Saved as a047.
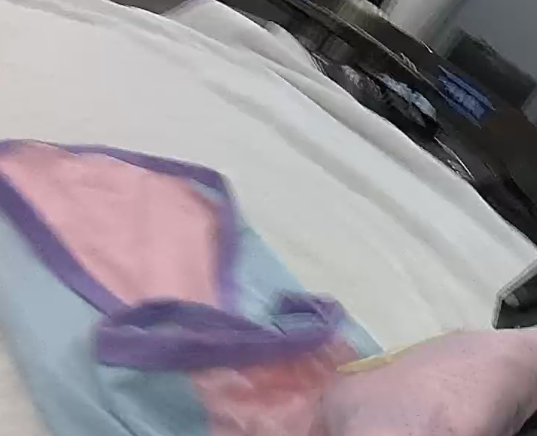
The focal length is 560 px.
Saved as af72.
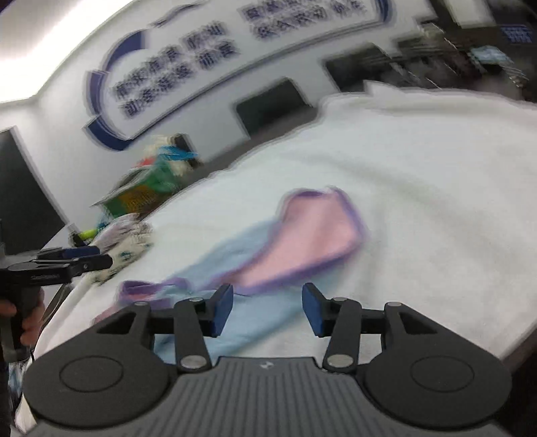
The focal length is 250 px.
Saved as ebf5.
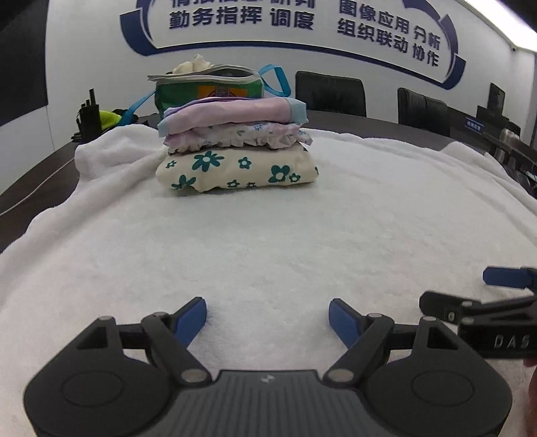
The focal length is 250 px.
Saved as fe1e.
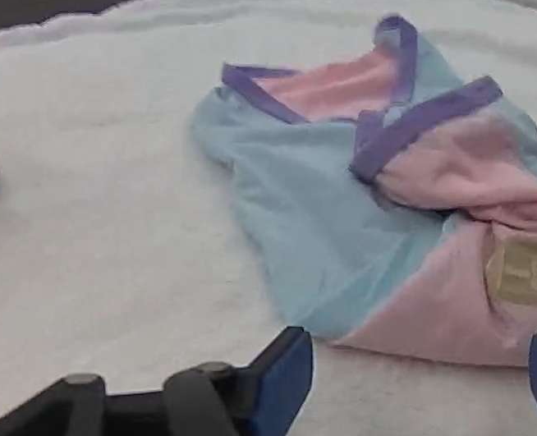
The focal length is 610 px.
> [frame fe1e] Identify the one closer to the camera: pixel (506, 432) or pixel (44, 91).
pixel (506, 432)
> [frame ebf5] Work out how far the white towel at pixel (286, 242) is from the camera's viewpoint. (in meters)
0.220 meters
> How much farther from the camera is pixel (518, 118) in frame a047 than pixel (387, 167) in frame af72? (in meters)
2.010 meters
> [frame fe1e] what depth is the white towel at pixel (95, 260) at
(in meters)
0.242 meters
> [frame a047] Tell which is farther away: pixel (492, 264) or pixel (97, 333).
pixel (492, 264)
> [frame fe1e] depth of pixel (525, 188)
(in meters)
0.191 meters
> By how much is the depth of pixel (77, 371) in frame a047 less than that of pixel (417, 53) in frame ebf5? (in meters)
1.659 meters
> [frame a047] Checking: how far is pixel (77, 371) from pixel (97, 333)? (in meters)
0.018 meters
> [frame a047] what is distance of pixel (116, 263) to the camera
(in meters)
0.242 meters
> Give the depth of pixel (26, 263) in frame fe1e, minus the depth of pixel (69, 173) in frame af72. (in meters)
-2.092 meters
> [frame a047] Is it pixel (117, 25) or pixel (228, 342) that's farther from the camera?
pixel (117, 25)
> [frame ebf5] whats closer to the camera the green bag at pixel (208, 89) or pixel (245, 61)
the green bag at pixel (208, 89)
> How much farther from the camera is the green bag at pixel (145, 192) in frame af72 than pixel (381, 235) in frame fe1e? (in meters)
0.542 meters
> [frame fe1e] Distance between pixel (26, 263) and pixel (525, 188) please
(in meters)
0.196 meters
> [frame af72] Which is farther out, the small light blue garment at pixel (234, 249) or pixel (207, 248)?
pixel (207, 248)
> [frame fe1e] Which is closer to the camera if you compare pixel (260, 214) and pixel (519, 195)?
pixel (519, 195)
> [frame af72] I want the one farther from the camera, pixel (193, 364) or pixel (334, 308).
pixel (334, 308)
